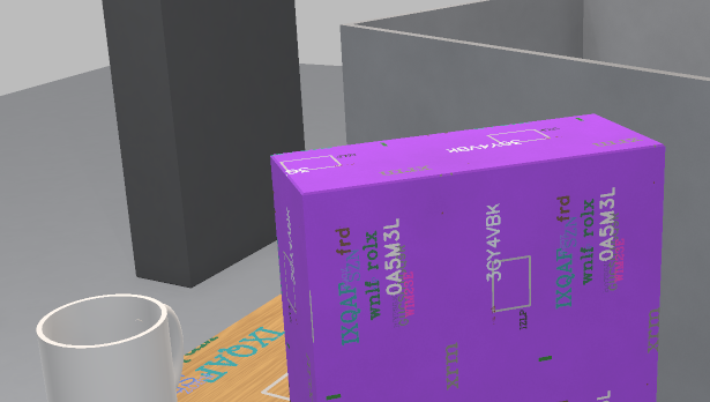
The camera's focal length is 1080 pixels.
Camera distance of the mug located at (113, 385)?
Options: 47.7 inches | 22.9 inches
22.9 inches
Looking at this photo, is the spot at pixel (274, 327) or the spot at pixel (666, 324) farther from where the picture was taken?
Options: the spot at pixel (274, 327) | the spot at pixel (666, 324)
the spot at pixel (274, 327)
What's the distance from my viewpoint to the spot at pixel (566, 274)?
Options: 29.4 inches | 18.3 inches
18.3 inches
Which one is deeper in the image, the spot at pixel (546, 339) or the spot at pixel (51, 315)?
Options: the spot at pixel (51, 315) | the spot at pixel (546, 339)
the spot at pixel (51, 315)
Where along the depth axis is the spot at pixel (378, 306), counting from the camera?
Options: 6.6 inches | 17.5 inches | 28.4 inches | 10.8 inches
17.5 inches
Say the depth of the spot at pixel (537, 328).
Options: 37.6 inches | 18.4 inches
18.4 inches
Using depth, how far is the spot at pixel (378, 306) from the mug located at (113, 385)?
Options: 8.0 inches | 3.7 inches | 17.6 inches | 1.7 inches
8.0 inches
If you stretched a string from the spot at pixel (274, 327) straight to the spot at pixel (51, 315), how long would it be?
Options: 16.5 inches | 5.0 inches | 9.1 inches
9.1 inches
